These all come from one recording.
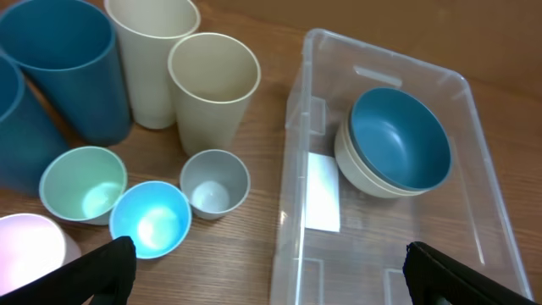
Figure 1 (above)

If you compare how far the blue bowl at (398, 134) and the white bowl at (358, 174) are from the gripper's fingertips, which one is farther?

The blue bowl

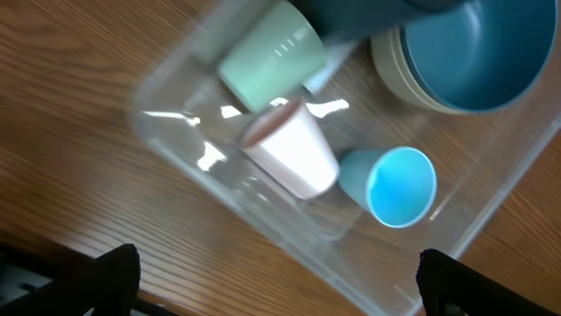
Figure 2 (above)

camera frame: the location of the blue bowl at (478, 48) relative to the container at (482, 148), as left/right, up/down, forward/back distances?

Left: 5.8 cm / up: 11.5 cm / back: 7.4 cm

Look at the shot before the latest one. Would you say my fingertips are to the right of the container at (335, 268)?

Nope

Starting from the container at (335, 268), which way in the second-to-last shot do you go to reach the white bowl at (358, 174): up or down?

Up

